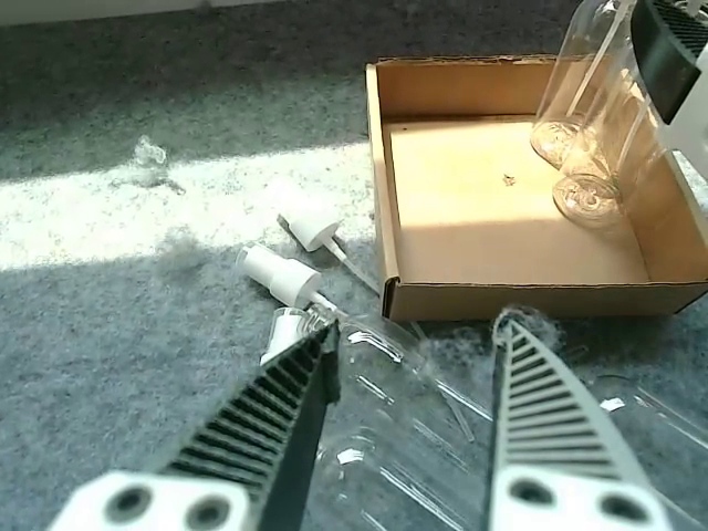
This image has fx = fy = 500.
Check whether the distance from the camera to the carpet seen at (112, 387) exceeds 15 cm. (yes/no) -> yes
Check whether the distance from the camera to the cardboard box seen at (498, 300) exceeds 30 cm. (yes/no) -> no
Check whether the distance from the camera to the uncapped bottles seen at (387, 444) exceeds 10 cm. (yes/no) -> yes
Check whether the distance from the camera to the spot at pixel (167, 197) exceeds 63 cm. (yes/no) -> no
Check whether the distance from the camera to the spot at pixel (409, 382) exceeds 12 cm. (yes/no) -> yes
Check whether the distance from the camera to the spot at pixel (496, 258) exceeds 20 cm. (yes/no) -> yes
